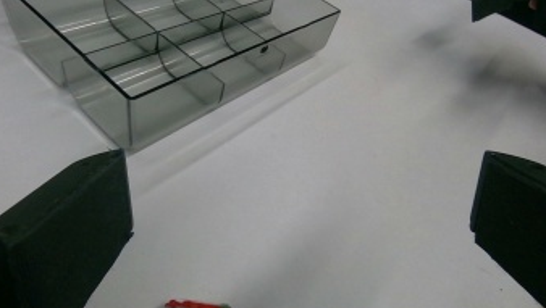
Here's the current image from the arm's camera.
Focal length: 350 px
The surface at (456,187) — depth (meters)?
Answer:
about 0.235m
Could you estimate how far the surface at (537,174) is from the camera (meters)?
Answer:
about 0.071m
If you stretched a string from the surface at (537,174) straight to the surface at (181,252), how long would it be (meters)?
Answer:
about 0.136m
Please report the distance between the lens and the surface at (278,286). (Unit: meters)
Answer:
about 0.162m
